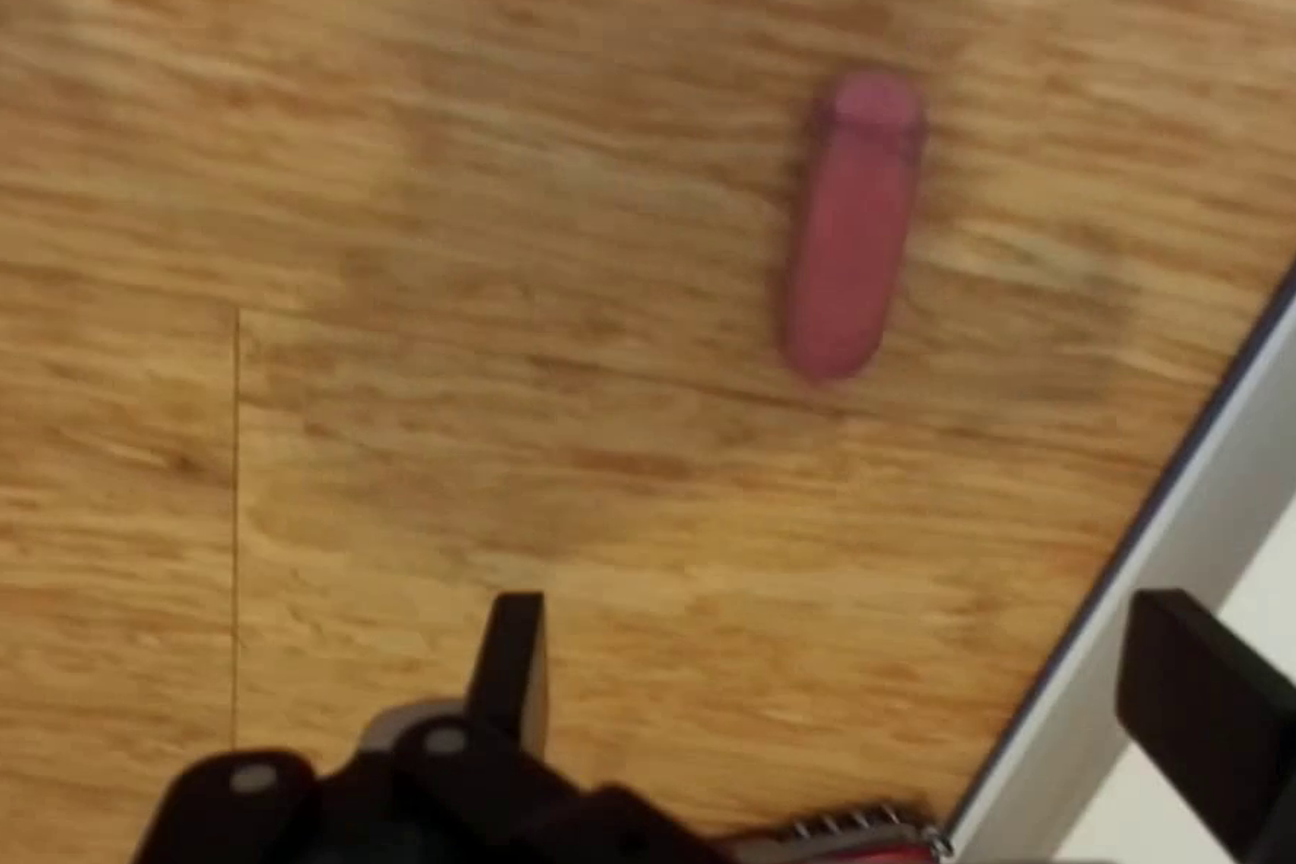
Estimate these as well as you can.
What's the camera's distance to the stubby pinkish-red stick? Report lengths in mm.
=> 202
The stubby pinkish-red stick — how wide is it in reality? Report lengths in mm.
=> 21
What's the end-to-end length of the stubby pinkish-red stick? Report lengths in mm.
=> 59
